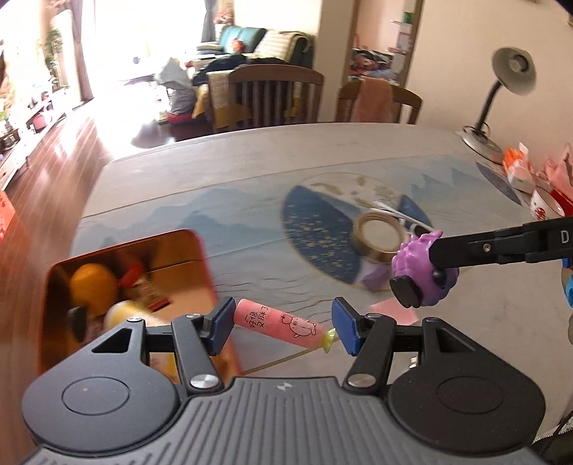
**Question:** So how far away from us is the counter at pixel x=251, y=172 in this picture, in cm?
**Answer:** 44

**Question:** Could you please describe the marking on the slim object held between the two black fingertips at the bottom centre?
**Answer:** It has a pale, fine pattern over a reddish-pink surface.

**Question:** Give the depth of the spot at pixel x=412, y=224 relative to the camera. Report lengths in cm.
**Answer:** 39

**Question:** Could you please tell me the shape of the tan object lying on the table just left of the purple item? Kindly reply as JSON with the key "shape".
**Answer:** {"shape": "ring"}

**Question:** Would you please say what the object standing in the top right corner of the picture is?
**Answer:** A desk lamp

